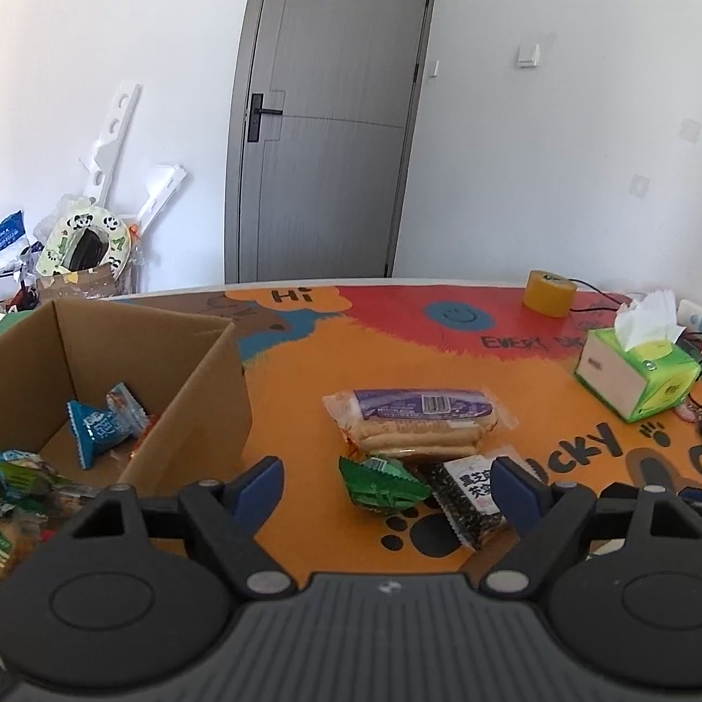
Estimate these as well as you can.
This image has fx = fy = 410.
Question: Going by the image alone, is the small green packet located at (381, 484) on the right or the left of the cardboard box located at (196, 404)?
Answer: right

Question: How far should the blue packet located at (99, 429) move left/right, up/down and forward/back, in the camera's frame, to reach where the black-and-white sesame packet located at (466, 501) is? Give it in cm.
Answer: 22.9 cm to the right, 3.7 cm down and 1.2 cm forward

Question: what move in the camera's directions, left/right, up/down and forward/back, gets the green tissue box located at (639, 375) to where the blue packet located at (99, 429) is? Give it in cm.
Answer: 42.5 cm to the left, 3.1 cm down and 12.8 cm back

